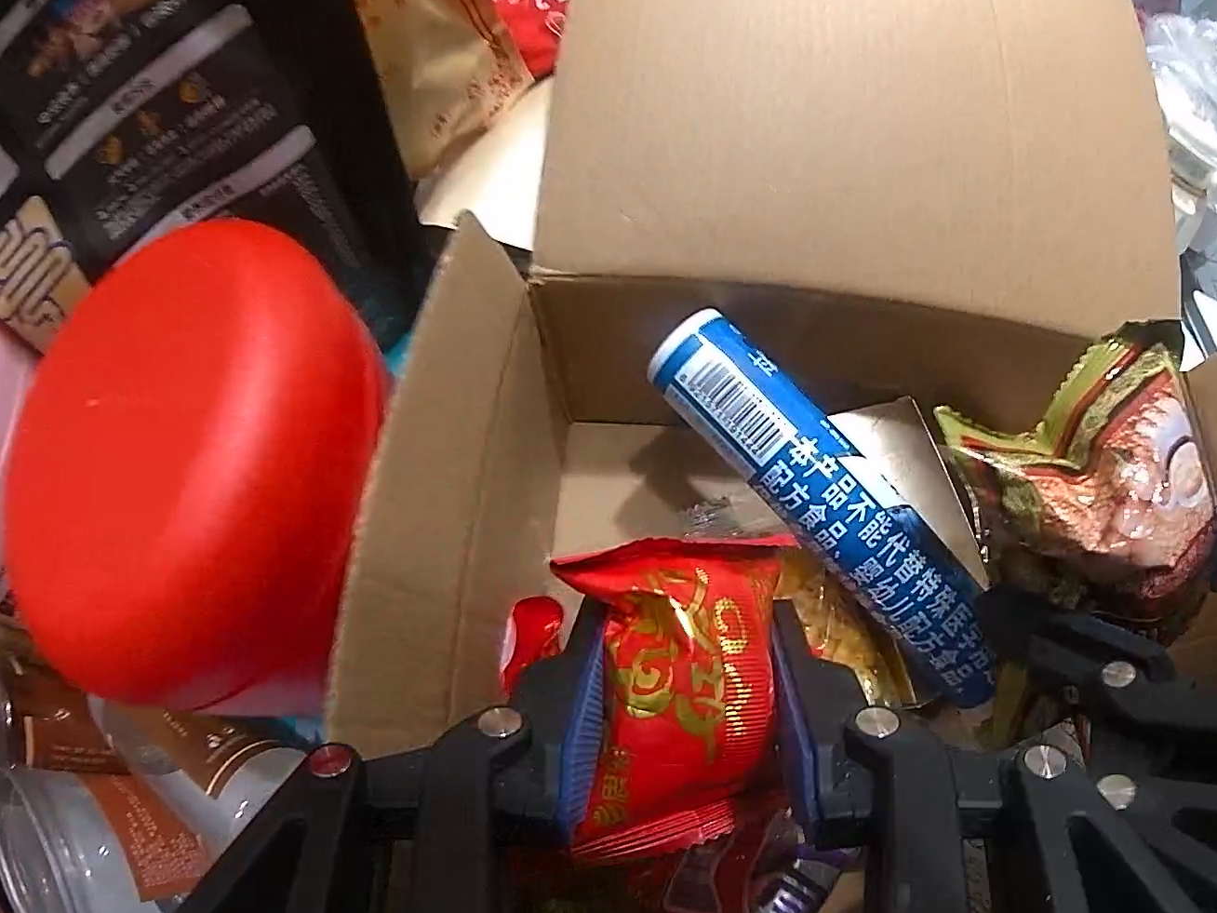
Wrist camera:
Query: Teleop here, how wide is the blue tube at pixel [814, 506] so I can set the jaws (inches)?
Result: 1.1 in
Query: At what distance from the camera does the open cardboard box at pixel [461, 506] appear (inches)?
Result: 4.7 in
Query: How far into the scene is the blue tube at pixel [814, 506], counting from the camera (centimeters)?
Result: 13.7 cm
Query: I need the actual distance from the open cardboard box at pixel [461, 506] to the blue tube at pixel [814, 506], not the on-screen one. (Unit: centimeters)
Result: 8.3 cm
